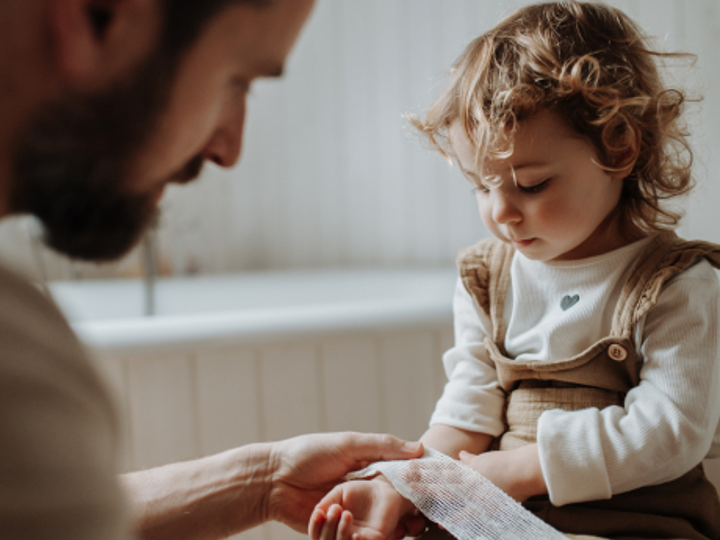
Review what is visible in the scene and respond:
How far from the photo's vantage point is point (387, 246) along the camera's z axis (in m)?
2.47

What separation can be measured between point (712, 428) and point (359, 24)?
2.03m

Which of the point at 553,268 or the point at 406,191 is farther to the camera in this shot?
the point at 406,191

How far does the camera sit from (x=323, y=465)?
0.80 metres

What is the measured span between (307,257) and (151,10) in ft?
7.34

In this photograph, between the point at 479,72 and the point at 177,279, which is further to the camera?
the point at 177,279

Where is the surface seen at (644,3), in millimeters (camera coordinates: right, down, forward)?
(651, -610, 1627)

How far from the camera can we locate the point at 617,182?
810 mm

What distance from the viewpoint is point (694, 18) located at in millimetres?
1519

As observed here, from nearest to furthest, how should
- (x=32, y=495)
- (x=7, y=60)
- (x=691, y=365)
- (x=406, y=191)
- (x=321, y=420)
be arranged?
1. (x=32, y=495)
2. (x=7, y=60)
3. (x=691, y=365)
4. (x=321, y=420)
5. (x=406, y=191)

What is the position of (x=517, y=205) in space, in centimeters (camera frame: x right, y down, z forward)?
(17, -7, 77)

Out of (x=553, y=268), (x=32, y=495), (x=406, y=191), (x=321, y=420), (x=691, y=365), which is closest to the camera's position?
(x=32, y=495)

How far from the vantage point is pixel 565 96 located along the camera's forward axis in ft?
2.46

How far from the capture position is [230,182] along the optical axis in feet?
9.00

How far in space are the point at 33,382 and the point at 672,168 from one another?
2.50ft

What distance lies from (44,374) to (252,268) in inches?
96.9

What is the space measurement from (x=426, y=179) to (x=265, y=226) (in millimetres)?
727

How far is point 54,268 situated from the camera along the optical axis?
2.51 m

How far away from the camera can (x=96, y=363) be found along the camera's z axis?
0.37m

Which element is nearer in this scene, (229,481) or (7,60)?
(7,60)

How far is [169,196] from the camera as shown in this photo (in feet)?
8.73

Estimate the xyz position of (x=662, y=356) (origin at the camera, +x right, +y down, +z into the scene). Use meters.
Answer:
(0.31, 0.09, 0.73)

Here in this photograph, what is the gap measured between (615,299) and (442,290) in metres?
1.23
